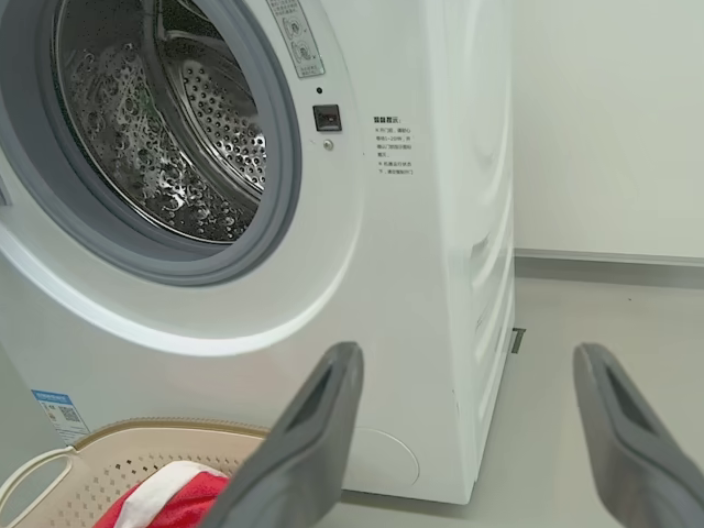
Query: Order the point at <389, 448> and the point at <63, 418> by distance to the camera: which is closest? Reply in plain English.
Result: The point at <389, 448>, I think.
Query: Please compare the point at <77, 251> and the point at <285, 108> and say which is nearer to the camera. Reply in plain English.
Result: The point at <285, 108>, I think.
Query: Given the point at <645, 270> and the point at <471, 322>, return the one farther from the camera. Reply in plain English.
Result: I think the point at <645, 270>.
